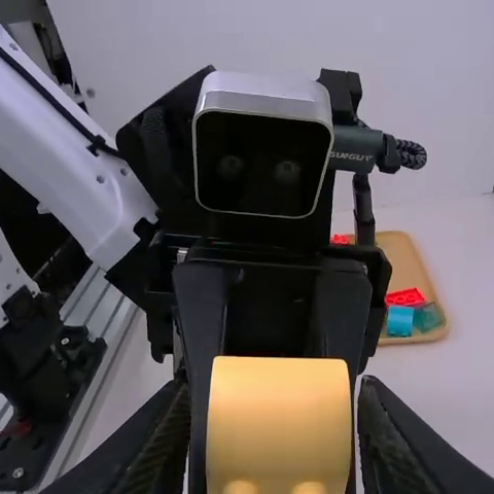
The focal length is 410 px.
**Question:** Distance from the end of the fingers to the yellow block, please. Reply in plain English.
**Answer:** 0.9 cm, roughly.

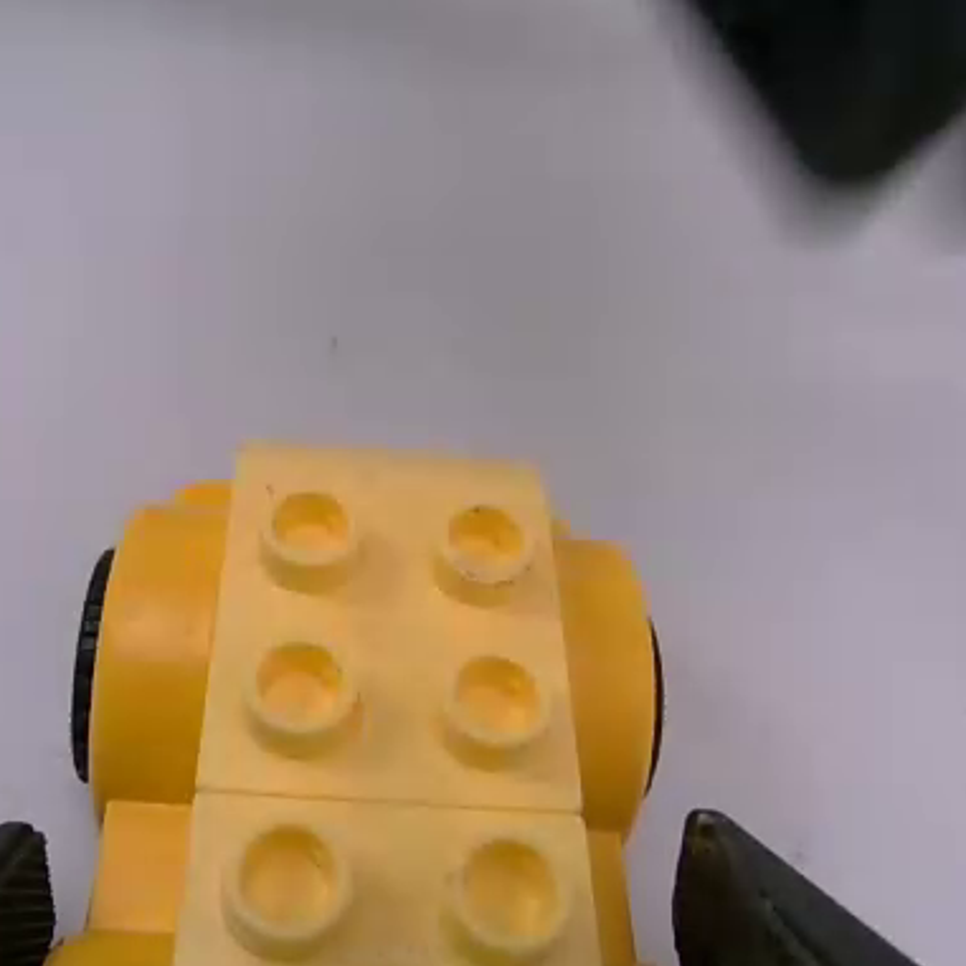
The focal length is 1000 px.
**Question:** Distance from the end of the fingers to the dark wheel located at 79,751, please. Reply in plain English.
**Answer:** 3.4 cm, roughly.

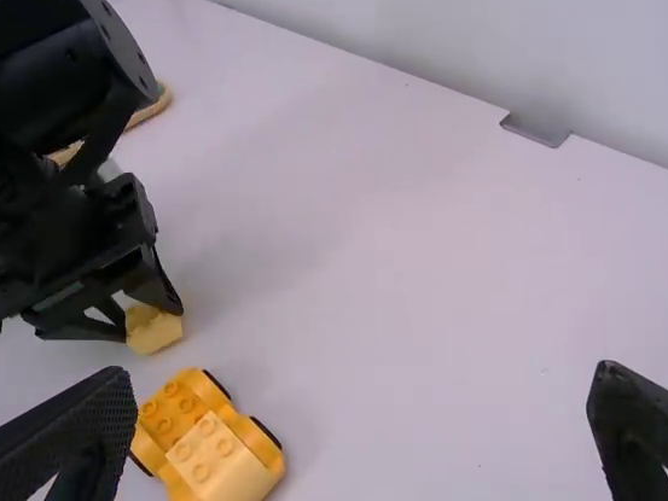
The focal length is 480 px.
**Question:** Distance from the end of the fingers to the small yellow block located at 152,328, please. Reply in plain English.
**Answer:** 27.4 cm, roughly.

